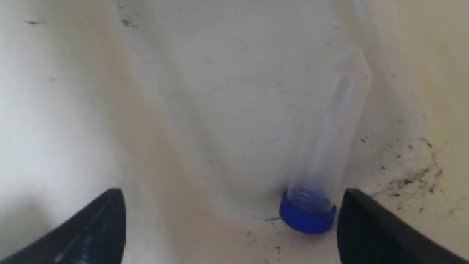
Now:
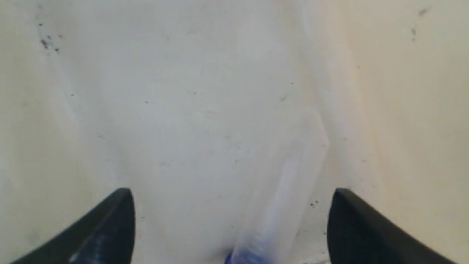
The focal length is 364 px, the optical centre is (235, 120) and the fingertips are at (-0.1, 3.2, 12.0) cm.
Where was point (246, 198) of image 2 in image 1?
[298, 138]
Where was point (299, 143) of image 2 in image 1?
[343, 81]
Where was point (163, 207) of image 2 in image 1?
[225, 152]
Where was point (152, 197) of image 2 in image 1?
[216, 145]
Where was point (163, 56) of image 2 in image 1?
[219, 20]
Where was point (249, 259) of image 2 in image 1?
[302, 194]
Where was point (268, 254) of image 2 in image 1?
[318, 187]
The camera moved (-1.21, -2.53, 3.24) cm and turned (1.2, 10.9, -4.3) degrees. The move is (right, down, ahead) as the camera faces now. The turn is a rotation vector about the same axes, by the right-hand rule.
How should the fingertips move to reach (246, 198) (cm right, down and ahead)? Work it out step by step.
Same point in image 1: (298, 138)
Lens distortion: small
With the camera's turn undone = (298, 138) rotated by (-1.2, -10.9, 4.3) degrees = (226, 147)
Parallax in y = 147 - 198 = -51 px
Pixels from centre = 147 - 120 = 27 px
Depth = (focal length * move down - pixels from centre * move ahead) / parallax = (364 * (-2.53) - 27 * 3.24) / (-51) = (-920.92 - 87.48) / (-51) = -1008.4 / (-51) = 19.8 cm
Right of the camera = (x - centre x) * depth / focal length = (246 - 235) * 19.8 / 364 = 0.6 cm
Down from the camera = (y - centre y) * depth / focal length = (198 - 120) * 19.8 / 364 = 4.2 cm
Offset = (right, down, depth) - fingertips = (0.6, 4.2, 19.8) - (-0.1, 3.2, 12.0) = (0.7, 1.0, 7.8) cm
If I closed now, would that point be between the fingertips? no
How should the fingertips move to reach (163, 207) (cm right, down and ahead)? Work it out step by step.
Same point in image 1: (225, 152)
Lens distortion: small
With the camera's turn undone = (225, 152) rotated by (-1.2, -10.9, 4.3) degrees = (152, 157)
Parallax in y = 157 - 207 = -50 px
Pixels from centre = 157 - 120 = 37 px
Depth = (focal length * move down - pixels from centre * move ahead) / parallax = (364 * (-2.53) - 37 * 3.24) / (-50) = (-920.92 - 119.88) / (-50) = -1040.8 / (-50) = 20.8 cm
Right of the camera = (x - centre x) * depth / focal length = (163 - 235) * 20.8 / 364 = -4.1 cm
Down from the camera = (y - centre y) * depth / focal length = (207 - 120) * 20.8 / 364 = 5.0 cm
Offset = (right, down, depth) - fingertips = (-4.1, 5.0, 20.8) - (-0.1, 3.2, 12.0) = (-4.0, 1.8, 8.8) cm
If I closed now, would that point be between the fingertips? no
